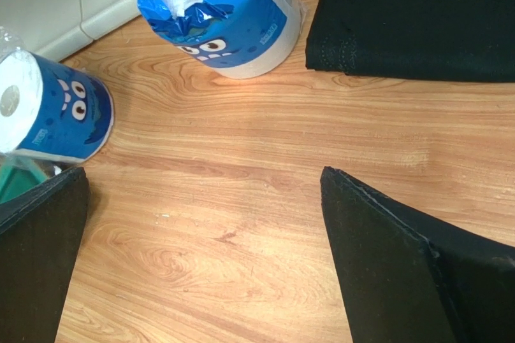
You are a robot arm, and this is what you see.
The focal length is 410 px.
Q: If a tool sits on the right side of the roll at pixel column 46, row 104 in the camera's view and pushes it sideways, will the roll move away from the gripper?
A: yes
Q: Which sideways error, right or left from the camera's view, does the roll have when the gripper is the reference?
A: left
